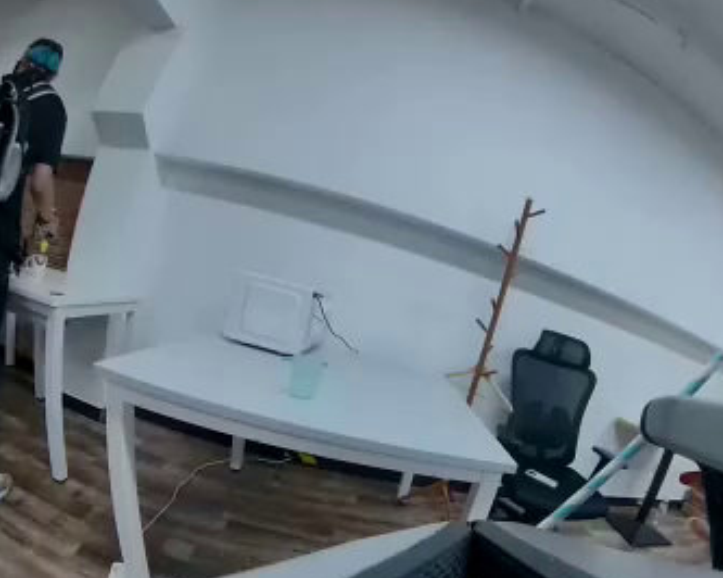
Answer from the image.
Report the point-to-point distance between the surface at [461, 64] and the surface at [539, 294]. Answer: roughly 1.38m
What depth does the camera see the surface at [311, 279] at? Answer: It's roughly 1.79m from the lens.
How far is the surface at [311, 279] away from the surface at [391, 181]? Answer: ~0.64m
How far into the scene is the surface at [539, 294], counting from the camera? Answer: Close to 1.69m.
What's farther from the viewpoint: the surface at [229, 529] or the surface at [461, 64]? Answer: Farther: the surface at [461, 64]
At what distance from the camera does the surface at [391, 181] appear? Answer: 1.65m, roughly.
What's the camera's distance to the surface at [641, 214]? Answer: I'd say 1.55m.
Work out how far the surface at [641, 214] is from the surface at [220, 409]. Answer: I'd say 2.29m.
